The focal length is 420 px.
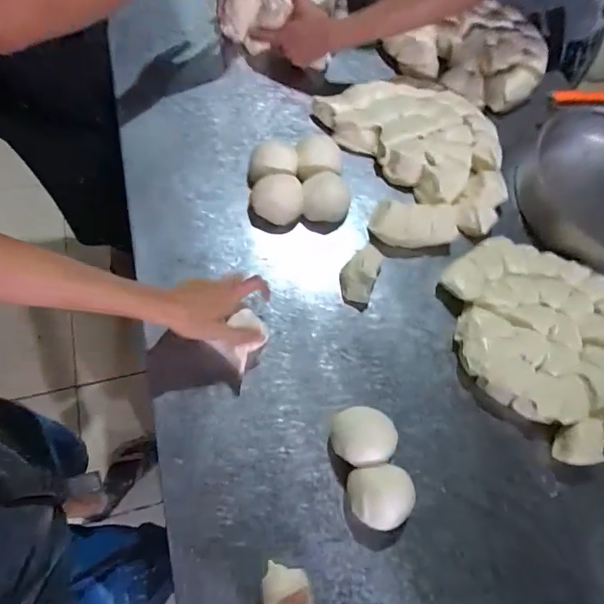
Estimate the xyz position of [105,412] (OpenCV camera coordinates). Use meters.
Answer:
(-0.596, 0.335, 1.265)

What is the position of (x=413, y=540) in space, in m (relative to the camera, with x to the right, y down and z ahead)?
(0.139, 0.297, 0.516)

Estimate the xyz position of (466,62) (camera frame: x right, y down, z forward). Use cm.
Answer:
(30.6, -44.4, 77.5)

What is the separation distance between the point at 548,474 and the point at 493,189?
1.409 ft

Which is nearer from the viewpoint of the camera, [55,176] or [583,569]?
[583,569]

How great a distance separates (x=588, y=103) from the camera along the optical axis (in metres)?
0.74

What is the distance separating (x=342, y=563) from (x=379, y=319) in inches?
12.52

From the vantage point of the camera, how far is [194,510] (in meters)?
0.51

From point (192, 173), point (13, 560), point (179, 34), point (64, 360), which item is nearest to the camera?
point (13, 560)

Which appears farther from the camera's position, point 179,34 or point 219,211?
point 179,34

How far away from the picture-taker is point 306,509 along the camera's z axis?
20.36 inches

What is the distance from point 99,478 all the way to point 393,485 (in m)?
0.96

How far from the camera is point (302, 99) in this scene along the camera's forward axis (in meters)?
0.76

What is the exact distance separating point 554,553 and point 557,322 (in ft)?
0.99

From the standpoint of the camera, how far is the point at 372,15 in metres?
0.68

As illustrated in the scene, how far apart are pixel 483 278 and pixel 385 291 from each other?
0.15 metres

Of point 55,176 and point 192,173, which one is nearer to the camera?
point 192,173

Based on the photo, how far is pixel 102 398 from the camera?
4.206 ft

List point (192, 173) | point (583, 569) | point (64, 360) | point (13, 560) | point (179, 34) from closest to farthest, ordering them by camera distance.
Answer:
point (13, 560), point (583, 569), point (192, 173), point (179, 34), point (64, 360)

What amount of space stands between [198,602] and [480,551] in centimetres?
34.8

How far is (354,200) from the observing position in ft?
2.24

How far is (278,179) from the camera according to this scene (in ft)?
2.10

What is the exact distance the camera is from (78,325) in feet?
4.59
